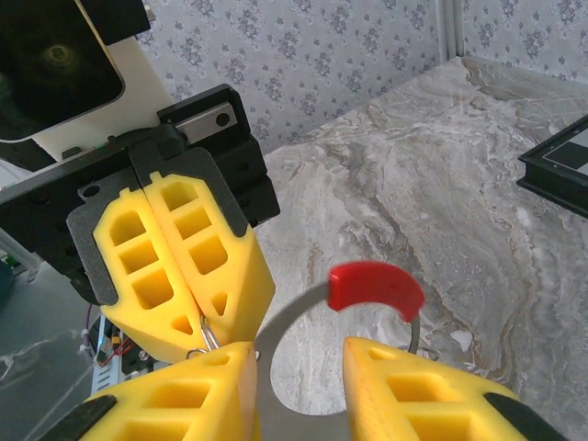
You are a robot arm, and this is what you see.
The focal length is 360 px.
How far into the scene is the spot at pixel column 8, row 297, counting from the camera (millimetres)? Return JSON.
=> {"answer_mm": 689}
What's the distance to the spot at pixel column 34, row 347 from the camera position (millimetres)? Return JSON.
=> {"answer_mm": 559}
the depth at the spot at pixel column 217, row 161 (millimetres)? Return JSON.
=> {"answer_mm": 159}
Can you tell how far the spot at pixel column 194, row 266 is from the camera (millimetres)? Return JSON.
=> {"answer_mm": 109}
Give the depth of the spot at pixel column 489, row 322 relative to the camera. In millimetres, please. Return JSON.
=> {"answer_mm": 353}
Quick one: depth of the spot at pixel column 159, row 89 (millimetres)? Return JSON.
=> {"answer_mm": 140}
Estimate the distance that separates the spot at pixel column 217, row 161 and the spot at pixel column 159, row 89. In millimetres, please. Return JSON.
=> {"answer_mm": 37}
